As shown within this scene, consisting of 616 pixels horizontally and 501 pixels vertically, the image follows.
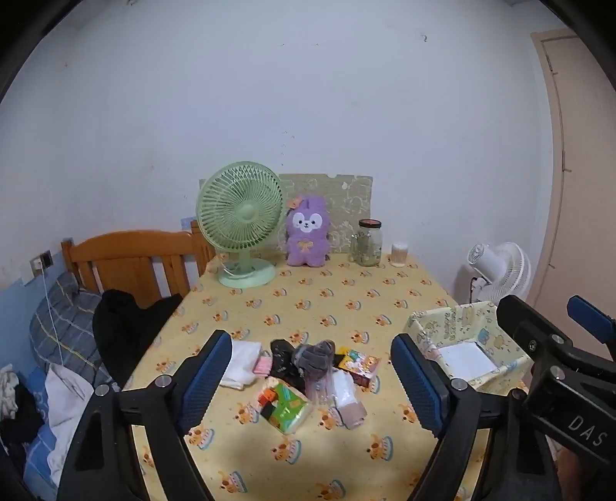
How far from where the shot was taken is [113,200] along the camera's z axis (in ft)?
2.284

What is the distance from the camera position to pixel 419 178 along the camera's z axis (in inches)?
29.04

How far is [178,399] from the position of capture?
2.51 inches

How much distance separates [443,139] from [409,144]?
0.152 metres

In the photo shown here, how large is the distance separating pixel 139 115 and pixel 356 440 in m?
1.111

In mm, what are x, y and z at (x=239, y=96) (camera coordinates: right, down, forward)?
(-234, -566, 600)

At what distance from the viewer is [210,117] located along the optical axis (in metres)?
0.621

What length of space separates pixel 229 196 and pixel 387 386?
473 millimetres

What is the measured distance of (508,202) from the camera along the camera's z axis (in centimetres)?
76.3

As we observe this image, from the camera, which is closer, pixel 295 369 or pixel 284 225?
pixel 295 369

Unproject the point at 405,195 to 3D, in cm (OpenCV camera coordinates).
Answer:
(33.5, -26.0, 76.2)

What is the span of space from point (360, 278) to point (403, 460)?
0.510 m

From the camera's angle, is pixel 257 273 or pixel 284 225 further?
pixel 284 225

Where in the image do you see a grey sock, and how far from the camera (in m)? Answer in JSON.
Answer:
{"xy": [314, 355], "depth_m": 0.323}

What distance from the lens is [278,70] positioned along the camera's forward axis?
568 mm

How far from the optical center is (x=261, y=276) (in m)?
0.645

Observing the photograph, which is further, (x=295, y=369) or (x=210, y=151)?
(x=210, y=151)

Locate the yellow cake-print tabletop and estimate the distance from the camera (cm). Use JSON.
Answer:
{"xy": [308, 301], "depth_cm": 55.8}

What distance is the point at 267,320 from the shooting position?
488mm
